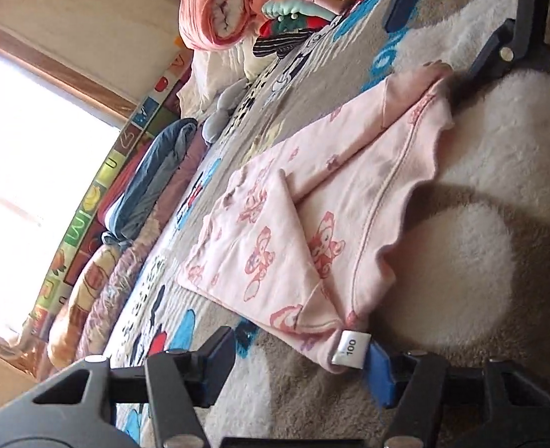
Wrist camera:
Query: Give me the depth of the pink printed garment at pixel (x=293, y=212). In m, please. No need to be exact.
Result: 0.22 m
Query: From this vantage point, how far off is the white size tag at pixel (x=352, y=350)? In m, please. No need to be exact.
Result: 0.12 m
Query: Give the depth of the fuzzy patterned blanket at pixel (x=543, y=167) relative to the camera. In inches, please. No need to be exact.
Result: 4 in
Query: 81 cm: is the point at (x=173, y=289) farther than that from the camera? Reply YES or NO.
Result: NO
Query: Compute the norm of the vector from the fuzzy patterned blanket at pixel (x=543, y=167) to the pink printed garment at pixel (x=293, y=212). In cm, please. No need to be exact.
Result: 14 cm
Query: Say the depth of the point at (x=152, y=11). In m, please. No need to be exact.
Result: 1.85 m
